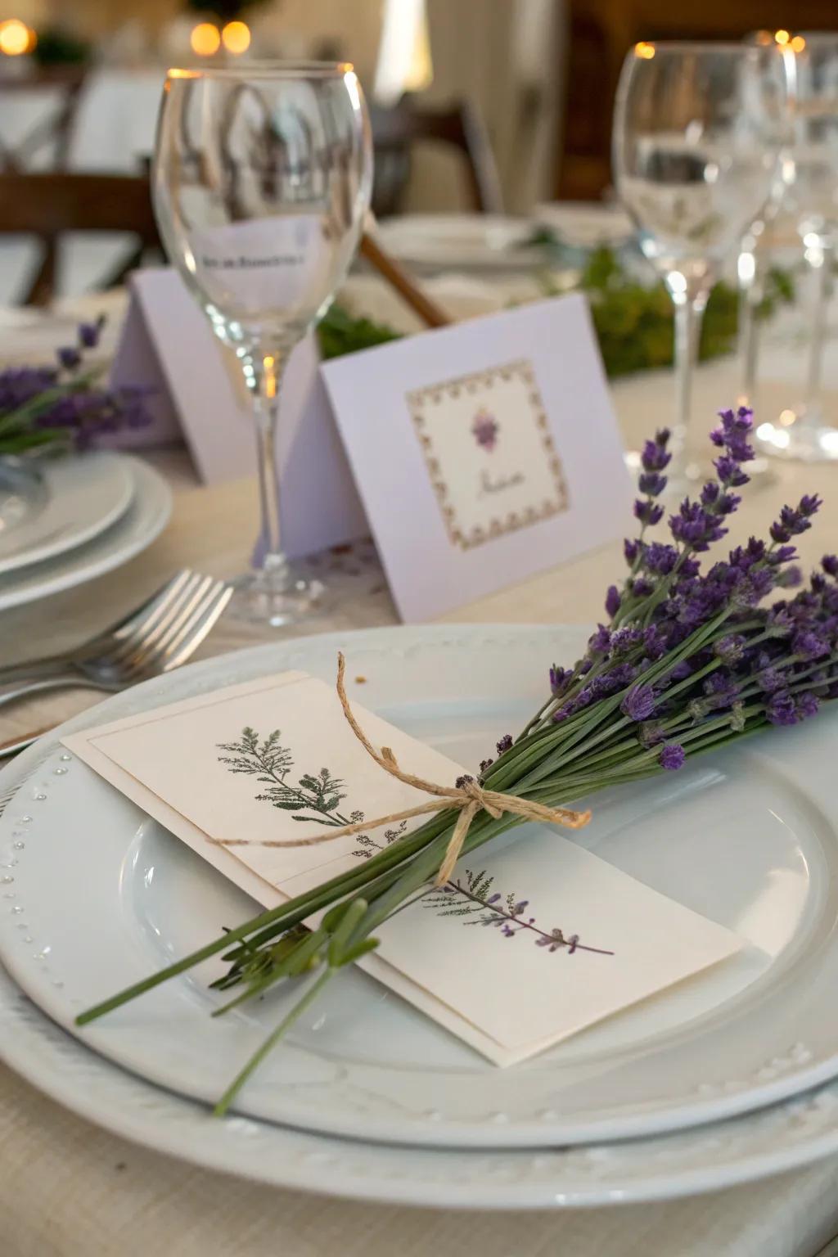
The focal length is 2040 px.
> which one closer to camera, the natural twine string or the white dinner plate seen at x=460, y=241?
natural twine string
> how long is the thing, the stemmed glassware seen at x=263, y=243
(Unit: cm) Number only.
18.3
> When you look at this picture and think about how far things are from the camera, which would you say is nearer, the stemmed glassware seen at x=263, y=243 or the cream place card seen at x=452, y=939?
cream place card
